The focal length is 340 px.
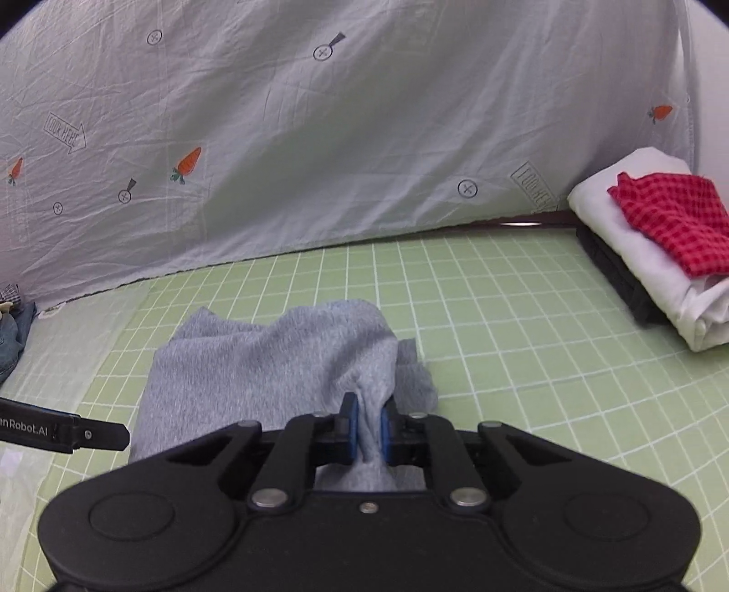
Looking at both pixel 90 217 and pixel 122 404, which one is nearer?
pixel 122 404

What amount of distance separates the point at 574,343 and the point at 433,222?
0.936 ft

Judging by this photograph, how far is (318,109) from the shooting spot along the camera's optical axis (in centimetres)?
41.3

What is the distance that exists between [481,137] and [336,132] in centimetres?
21.1

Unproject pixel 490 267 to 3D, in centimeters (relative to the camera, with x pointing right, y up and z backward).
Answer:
(16.3, 6.8, -45.2)

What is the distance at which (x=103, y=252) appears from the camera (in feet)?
1.650

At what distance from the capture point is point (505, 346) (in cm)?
32.9

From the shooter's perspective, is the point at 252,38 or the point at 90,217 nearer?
the point at 252,38

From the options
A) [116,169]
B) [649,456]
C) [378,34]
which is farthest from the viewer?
[116,169]

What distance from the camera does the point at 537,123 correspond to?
398mm

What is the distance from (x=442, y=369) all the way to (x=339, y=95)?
0.386m

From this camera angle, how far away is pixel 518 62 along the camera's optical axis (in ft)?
1.160

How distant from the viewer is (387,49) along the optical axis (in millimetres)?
358

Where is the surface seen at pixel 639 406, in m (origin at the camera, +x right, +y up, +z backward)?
(0.256, -0.087, -0.244)

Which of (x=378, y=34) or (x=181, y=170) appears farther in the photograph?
(x=181, y=170)

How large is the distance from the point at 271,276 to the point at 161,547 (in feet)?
1.526

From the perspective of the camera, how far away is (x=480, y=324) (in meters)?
0.361

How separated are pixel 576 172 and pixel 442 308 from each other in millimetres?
344

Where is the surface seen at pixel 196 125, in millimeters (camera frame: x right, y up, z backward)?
(-275, 298, -418)

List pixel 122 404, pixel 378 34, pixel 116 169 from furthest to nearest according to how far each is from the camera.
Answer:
pixel 116 169, pixel 378 34, pixel 122 404

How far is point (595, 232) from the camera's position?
1.374 feet

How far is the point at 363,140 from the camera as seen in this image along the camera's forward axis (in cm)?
45.4

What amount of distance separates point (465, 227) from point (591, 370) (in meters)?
0.342
